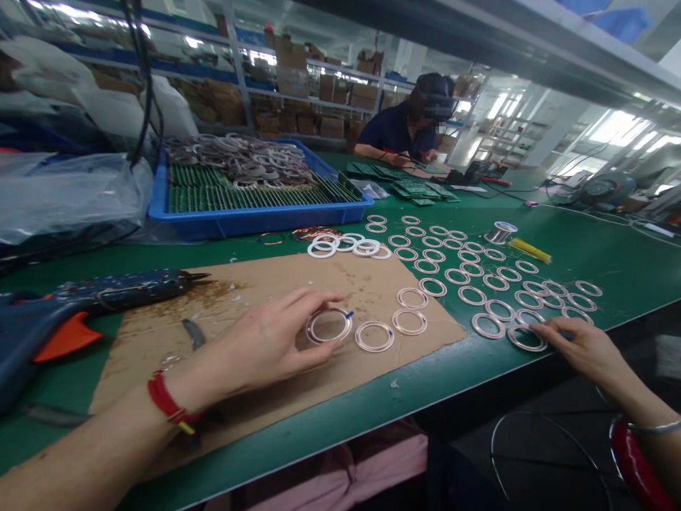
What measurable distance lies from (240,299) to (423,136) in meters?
1.363

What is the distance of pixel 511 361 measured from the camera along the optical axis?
0.858 ft

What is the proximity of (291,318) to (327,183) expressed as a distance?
458mm

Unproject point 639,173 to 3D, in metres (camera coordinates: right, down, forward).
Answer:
(1.789, -0.659, 0.990)

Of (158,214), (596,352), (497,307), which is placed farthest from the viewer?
(158,214)

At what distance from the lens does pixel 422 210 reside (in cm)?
63.1

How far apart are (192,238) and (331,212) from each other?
0.820 feet

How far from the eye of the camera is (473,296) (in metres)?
0.350

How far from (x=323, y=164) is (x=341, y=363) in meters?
0.666

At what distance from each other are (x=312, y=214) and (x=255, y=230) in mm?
113

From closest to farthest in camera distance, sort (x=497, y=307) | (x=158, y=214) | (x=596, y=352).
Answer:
(x=596, y=352) < (x=497, y=307) < (x=158, y=214)

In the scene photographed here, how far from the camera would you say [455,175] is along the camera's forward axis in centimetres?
88.0

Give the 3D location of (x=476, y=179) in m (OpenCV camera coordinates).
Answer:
(0.648, -0.484, 0.941)

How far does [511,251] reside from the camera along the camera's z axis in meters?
0.470

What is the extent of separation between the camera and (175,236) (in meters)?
0.438

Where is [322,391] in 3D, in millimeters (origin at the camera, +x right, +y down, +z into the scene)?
(-16, 183, 236)

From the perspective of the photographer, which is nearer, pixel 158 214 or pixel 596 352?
pixel 596 352

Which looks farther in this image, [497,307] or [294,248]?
[294,248]

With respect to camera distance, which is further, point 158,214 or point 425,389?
point 158,214

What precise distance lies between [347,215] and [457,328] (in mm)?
367

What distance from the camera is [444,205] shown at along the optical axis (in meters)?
0.686

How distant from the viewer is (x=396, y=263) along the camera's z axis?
16.24 inches

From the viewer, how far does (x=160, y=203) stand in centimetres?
40.9
